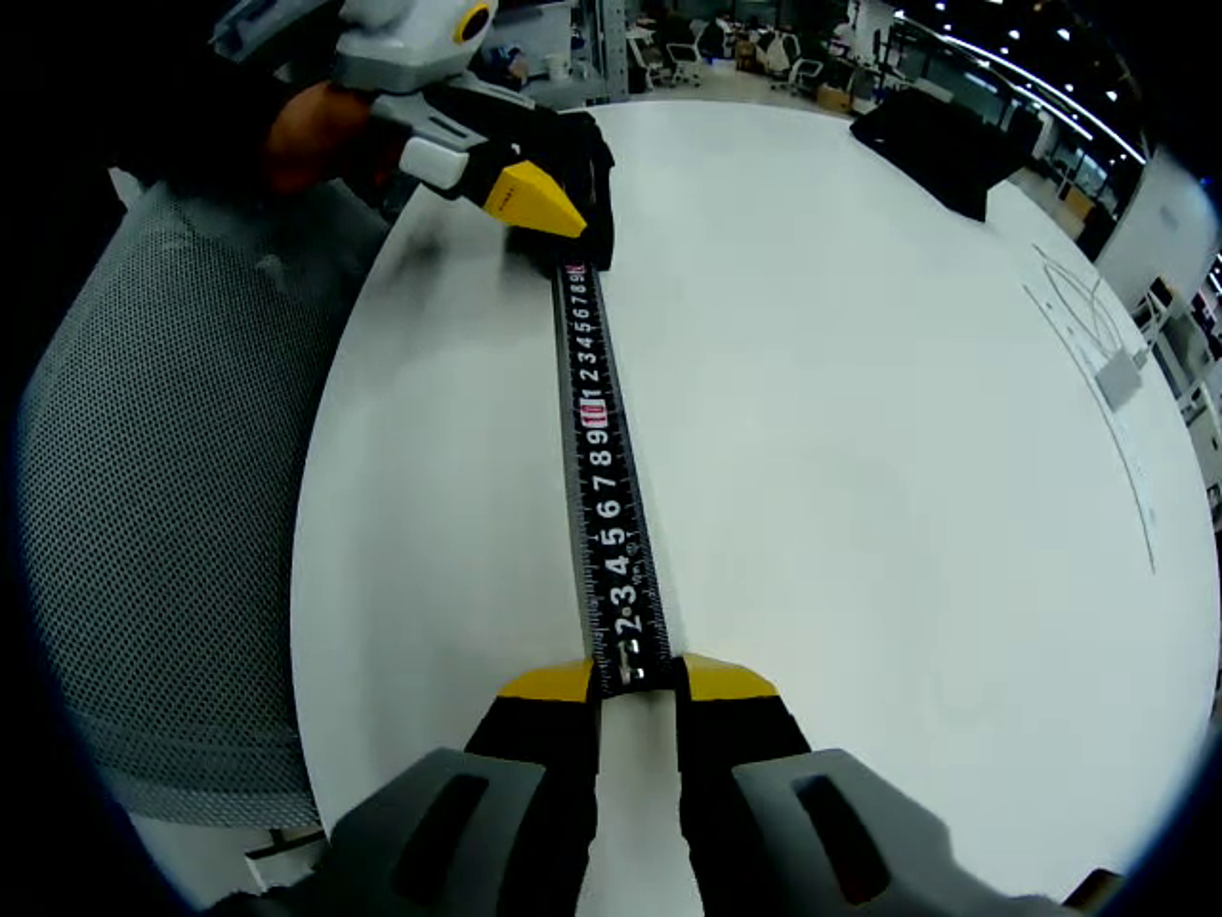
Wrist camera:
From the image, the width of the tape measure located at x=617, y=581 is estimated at 2.4 cm.
